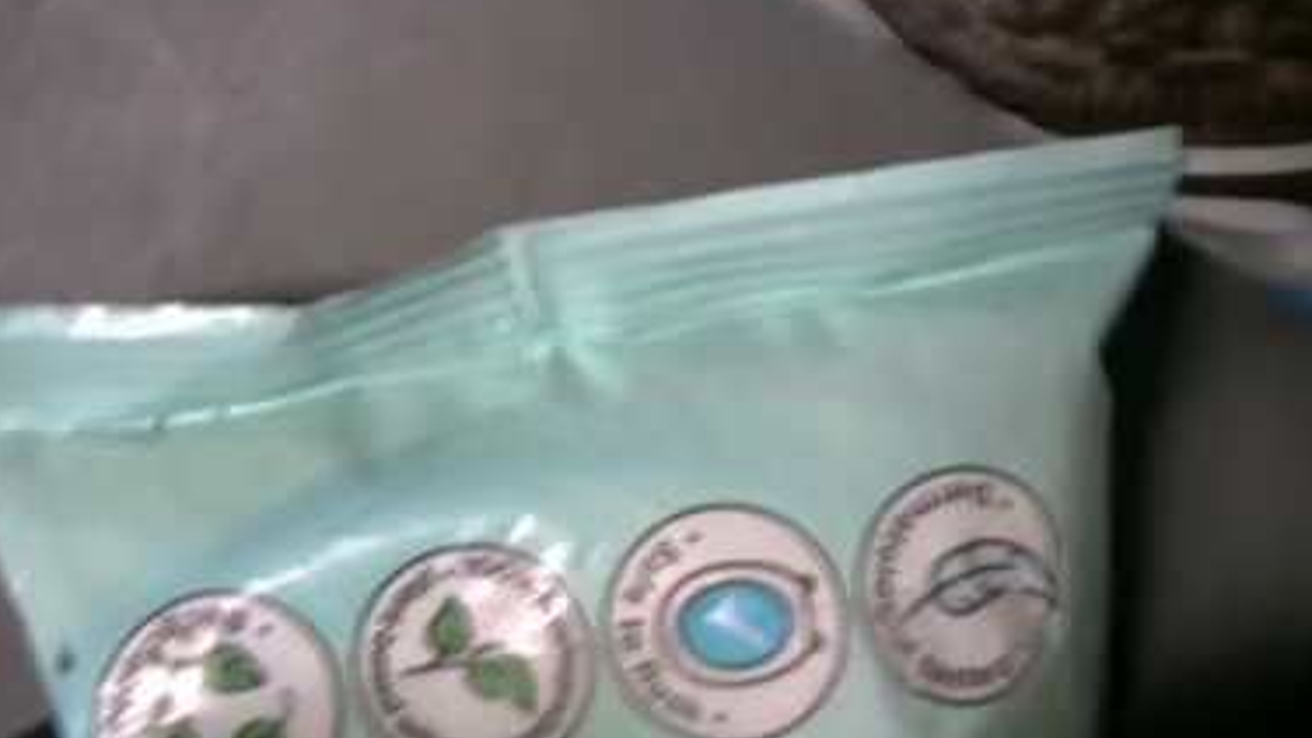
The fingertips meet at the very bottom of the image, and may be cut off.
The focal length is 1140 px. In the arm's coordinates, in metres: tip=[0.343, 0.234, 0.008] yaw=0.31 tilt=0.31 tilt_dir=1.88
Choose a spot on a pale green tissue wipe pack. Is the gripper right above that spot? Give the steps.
Pale green tissue wipe pack: at (558, 561)
Spot straight below the gripper: (759, 707)
Offset right in the picture ≈ -0.012 m
Offset up in the picture ≈ 0.023 m
Picture right, in the arm's axes = (cos(yaw), sin(yaw)) = (cos(0.31), sin(0.31)) = (0.952, 0.305)
Picture up, in the arm's axes = (-sin(yaw), cos(yaw)) = (-0.305, 0.952)
Move = offset right × picture right + offset up × picture up = -0.012 × (0.952, 0.305) + 0.023 × (-0.305, 0.952) = (-0.018, 0.018) m
Goal = tip + move = (0.343, 0.234) + (-0.018, 0.018) = (0.325, 0.252) m
Length of the move = √((-0.018)² + 0.018²) = 0.025 m
Lined up (within 0.02 m)? 0.025 ≥ 0.02, so no
